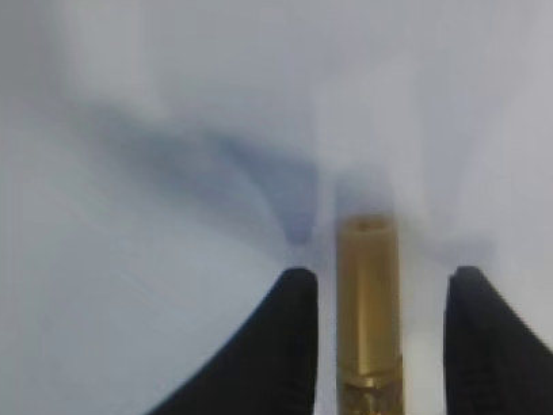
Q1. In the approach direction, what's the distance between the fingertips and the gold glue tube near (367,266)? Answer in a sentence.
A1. The along-axis distance from the fingertips to the gold glue tube near (367,266) works out to 1.2 cm.

